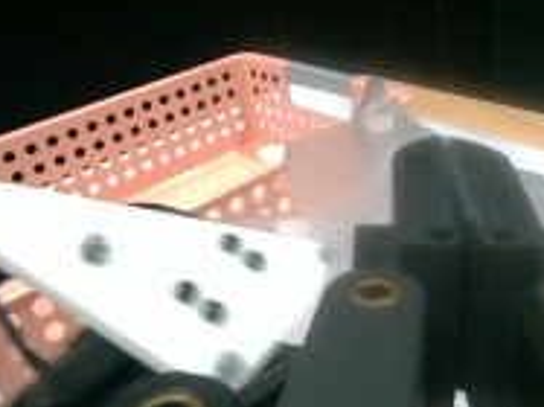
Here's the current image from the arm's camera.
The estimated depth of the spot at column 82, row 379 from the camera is 145mm.
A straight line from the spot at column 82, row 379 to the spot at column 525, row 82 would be 1588mm long.
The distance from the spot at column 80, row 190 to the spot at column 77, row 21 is 772mm.
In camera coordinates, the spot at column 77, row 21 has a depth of 1189mm.
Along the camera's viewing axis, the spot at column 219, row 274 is 159mm out.
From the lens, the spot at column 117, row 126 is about 513mm away.
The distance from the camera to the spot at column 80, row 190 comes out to 510mm.
